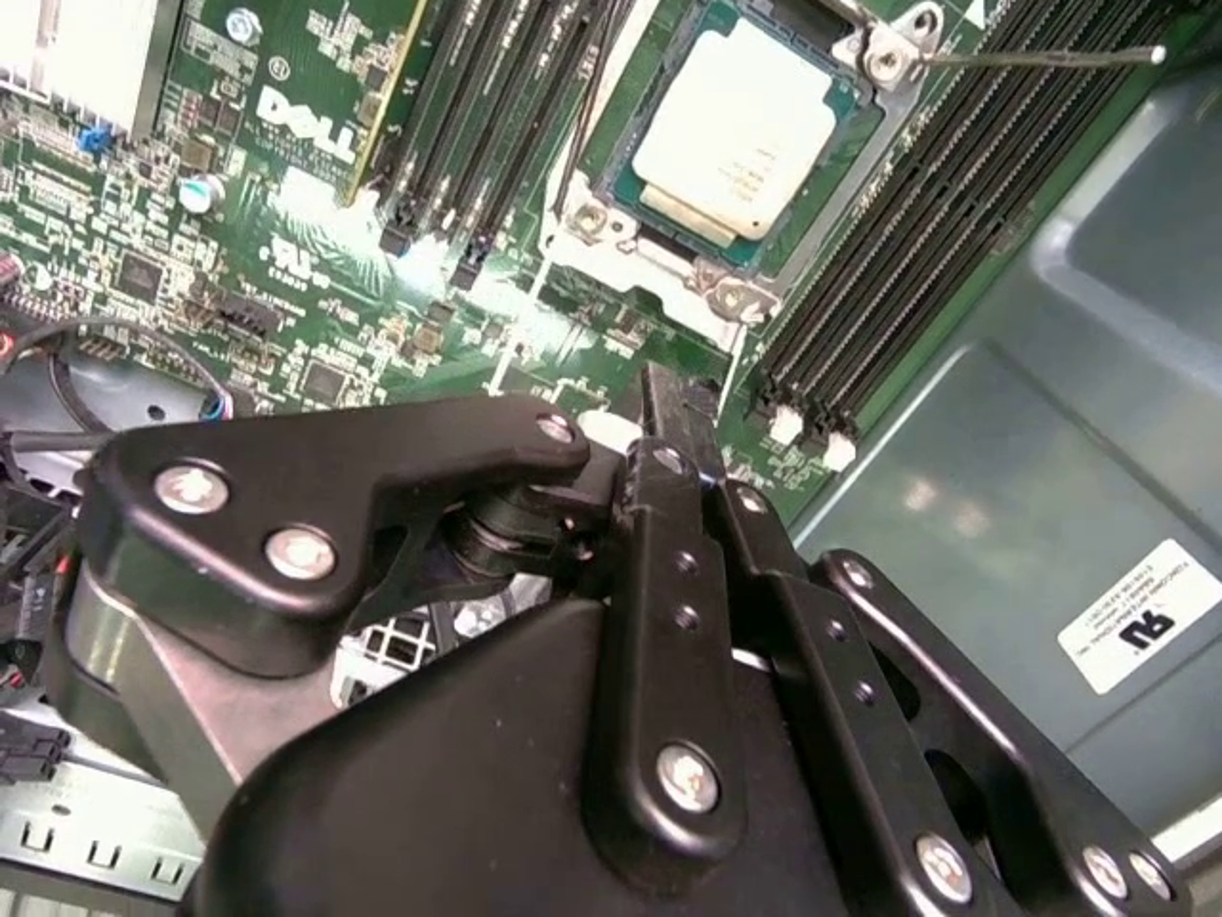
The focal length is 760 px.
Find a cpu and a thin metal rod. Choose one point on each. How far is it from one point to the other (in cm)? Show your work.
Cpu: pixel (745, 136), depth ≈ 19.3 cm
Thin metal rod: pixel (1039, 60), depth ≈ 14.9 cm
Gap in the image plane ≈ 5.1 cm
Depth gap = 19.3 - 14.9 = 4.4 cm
Distance = √(gap in the image plane² + depth gap²) = √(5.1² + 4.4²) = 6.7 cm
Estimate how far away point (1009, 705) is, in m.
0.104
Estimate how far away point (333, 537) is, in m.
0.074
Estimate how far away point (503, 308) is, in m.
0.225
